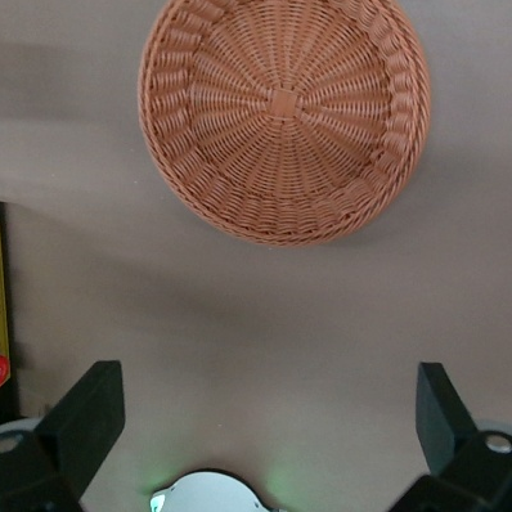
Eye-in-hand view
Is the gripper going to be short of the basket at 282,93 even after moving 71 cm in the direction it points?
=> No
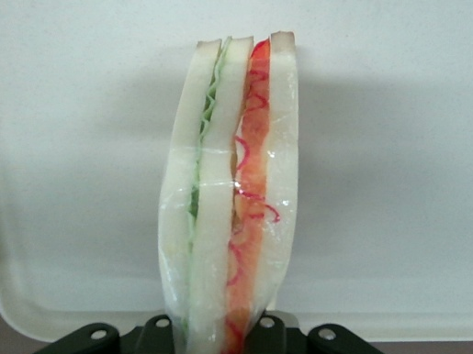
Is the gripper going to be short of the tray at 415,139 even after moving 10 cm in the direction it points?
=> No
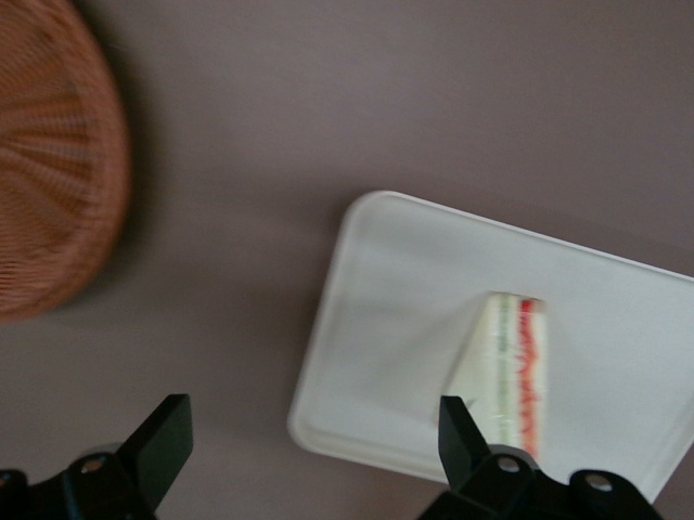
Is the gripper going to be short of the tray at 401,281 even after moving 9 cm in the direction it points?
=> Yes
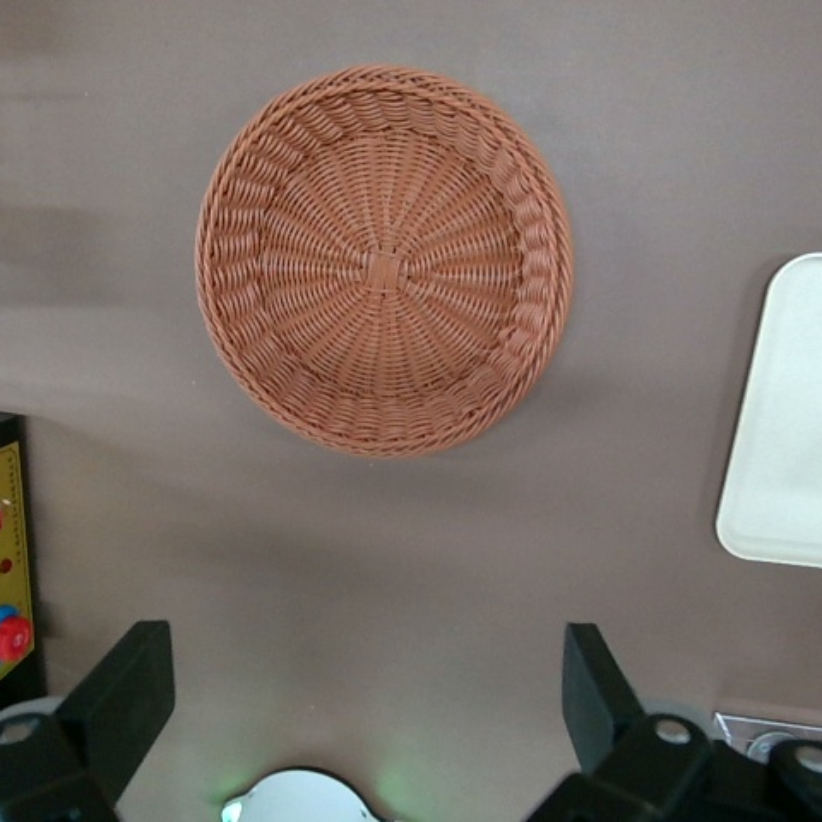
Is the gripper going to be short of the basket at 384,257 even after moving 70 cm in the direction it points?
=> No
